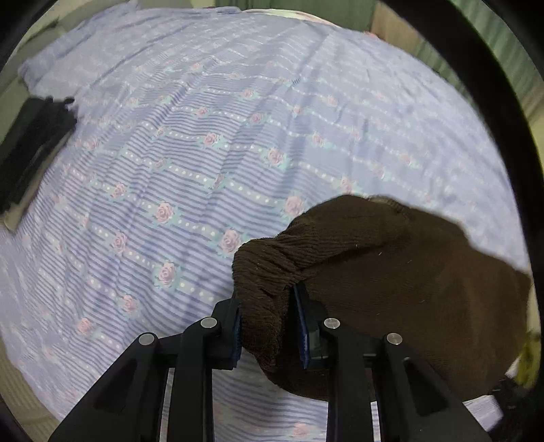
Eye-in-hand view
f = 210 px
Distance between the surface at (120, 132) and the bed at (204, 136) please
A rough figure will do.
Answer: About 0.16 m.
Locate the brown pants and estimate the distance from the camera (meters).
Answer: (391, 279), 0.17 m
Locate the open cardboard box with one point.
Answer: No open cardboard box visible.
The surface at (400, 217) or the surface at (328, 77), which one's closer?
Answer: The surface at (400, 217).
